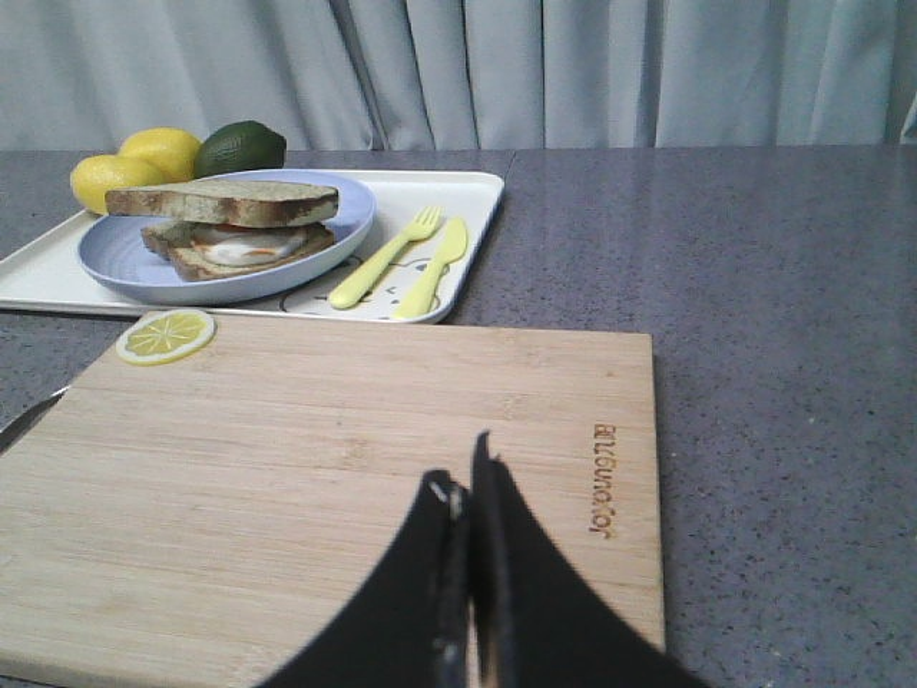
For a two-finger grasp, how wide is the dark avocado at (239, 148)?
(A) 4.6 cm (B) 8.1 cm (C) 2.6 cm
A
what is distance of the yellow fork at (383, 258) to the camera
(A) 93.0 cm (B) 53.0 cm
B
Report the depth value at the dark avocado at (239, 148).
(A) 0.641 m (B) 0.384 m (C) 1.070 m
A
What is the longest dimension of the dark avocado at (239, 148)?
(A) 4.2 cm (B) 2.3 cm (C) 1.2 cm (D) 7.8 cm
D
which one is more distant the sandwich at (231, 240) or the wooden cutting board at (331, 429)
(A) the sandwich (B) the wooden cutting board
A
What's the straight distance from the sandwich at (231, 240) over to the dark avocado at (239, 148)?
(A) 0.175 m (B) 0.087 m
A
